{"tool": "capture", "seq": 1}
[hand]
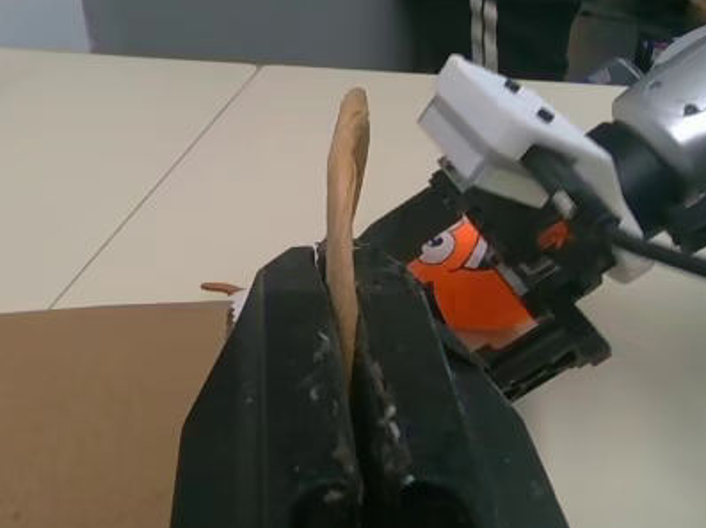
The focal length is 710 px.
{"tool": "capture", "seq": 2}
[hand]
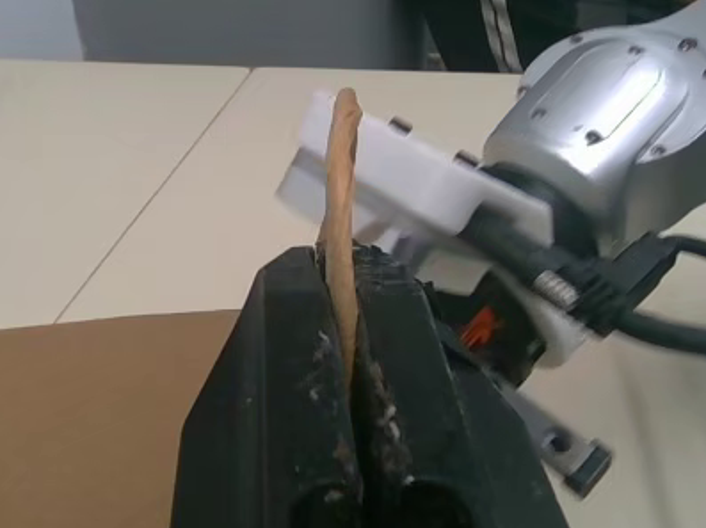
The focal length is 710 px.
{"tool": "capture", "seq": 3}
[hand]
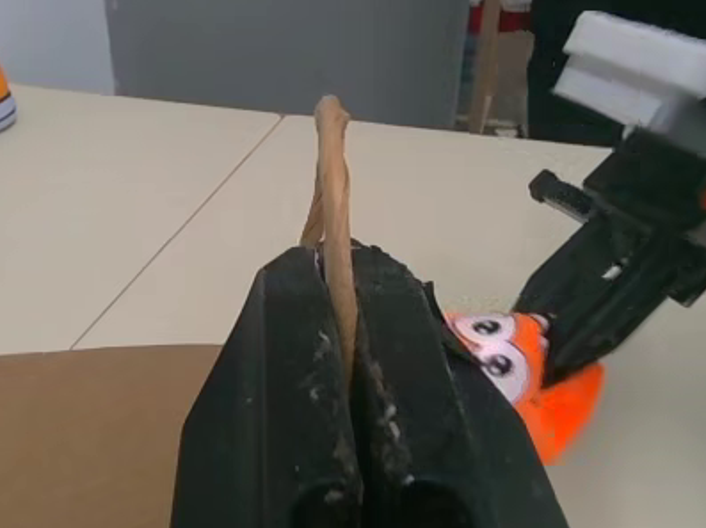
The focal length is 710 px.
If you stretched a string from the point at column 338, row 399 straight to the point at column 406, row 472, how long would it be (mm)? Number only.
8
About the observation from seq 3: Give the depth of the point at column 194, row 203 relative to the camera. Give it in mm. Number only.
503
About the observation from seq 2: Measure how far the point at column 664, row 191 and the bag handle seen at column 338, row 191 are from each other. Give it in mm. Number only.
170
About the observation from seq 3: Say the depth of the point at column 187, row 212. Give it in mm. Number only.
492
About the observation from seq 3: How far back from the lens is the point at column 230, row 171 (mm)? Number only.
550
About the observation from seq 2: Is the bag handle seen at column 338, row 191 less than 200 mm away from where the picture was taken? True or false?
True
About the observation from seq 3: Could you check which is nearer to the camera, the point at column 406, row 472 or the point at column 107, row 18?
point at column 406, row 472
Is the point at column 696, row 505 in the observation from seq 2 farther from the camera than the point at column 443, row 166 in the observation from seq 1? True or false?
True
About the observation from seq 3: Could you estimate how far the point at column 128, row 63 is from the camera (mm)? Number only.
920
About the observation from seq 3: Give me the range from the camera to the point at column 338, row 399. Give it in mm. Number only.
62
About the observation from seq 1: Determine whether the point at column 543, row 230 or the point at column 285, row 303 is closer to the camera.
point at column 285, row 303
